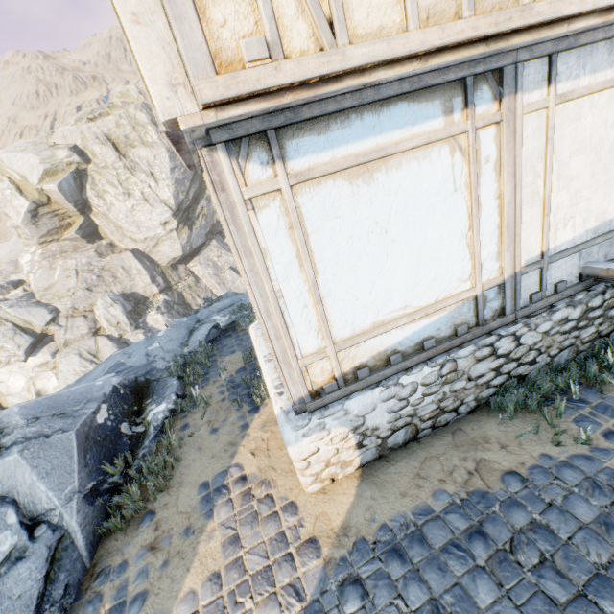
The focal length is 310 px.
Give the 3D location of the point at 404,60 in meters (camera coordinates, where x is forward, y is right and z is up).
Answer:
(2.18, 0.69, 1.75)

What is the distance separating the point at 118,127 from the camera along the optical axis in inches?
1130

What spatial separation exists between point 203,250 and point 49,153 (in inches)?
601

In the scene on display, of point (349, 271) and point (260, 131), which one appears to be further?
point (349, 271)

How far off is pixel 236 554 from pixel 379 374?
2532 mm

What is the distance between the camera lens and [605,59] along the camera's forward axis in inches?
129

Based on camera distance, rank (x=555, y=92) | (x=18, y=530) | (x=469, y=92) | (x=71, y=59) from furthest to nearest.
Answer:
(x=71, y=59), (x=18, y=530), (x=555, y=92), (x=469, y=92)

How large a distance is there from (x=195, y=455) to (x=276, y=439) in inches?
53.2

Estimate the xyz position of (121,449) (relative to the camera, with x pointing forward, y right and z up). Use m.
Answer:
(4.99, -3.02, -2.32)

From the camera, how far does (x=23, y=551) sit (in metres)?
3.46

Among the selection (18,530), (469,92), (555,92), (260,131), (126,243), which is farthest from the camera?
(126,243)

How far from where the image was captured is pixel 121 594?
130 inches

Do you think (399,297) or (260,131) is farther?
(399,297)

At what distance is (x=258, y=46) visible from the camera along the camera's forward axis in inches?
72.2

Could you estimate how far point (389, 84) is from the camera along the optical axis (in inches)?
105

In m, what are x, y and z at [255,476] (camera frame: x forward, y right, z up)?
(4.19, -0.70, -2.31)

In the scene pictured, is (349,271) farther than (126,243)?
No

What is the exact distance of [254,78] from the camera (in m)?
1.88

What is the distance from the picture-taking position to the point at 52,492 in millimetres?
3859

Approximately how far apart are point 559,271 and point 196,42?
4.76 meters

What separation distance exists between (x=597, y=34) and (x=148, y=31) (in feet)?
13.9

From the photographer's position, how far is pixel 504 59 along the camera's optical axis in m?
2.90

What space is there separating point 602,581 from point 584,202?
3925 mm
